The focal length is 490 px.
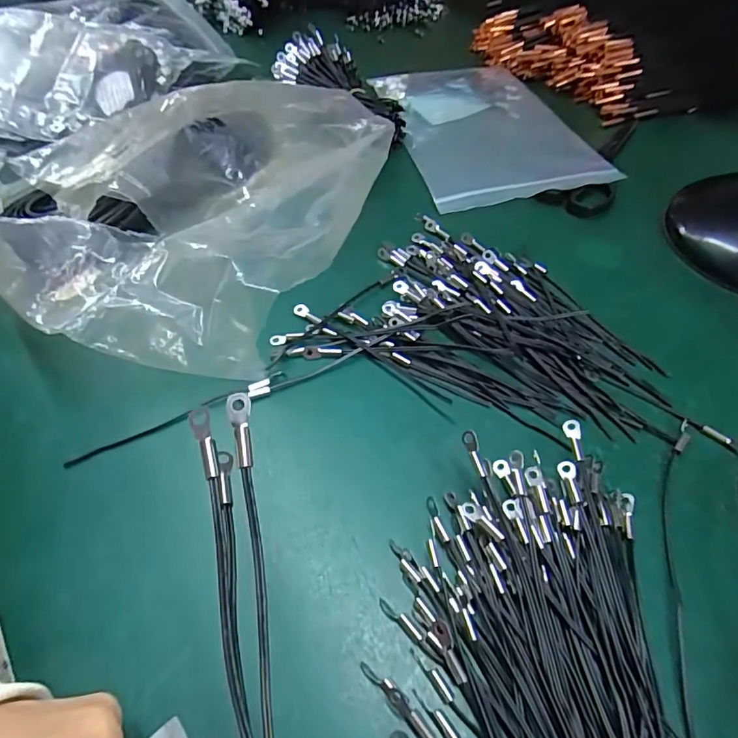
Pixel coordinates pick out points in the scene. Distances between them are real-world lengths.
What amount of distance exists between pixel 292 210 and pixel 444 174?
0.15 m

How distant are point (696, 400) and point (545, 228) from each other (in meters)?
0.16

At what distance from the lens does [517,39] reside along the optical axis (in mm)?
522

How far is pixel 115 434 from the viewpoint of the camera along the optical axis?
27.8cm

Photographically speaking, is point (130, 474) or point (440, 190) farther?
point (440, 190)

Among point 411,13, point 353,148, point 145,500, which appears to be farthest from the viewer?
point 411,13

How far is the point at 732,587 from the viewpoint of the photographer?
22.5 cm

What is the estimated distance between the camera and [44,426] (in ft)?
0.93

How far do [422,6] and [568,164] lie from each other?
38.5 cm

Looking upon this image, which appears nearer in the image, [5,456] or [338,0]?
[5,456]

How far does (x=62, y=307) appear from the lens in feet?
0.86

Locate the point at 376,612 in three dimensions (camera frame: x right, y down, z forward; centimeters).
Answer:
(0.3, 10.9, 22.2)

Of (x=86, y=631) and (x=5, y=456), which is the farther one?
(x=5, y=456)

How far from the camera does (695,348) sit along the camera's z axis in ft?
1.02

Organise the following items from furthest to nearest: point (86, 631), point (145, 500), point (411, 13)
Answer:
point (411, 13)
point (145, 500)
point (86, 631)

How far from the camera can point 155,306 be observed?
26.9 centimetres

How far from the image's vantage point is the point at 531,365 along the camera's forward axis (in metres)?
0.30

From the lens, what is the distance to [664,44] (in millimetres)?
461

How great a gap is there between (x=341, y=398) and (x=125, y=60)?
41.8cm

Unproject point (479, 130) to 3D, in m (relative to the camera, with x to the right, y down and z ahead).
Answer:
(0.103, -0.222, 0.461)

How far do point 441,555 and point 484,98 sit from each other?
454mm

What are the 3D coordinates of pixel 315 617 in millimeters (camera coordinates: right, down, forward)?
(-24, 111, 222)
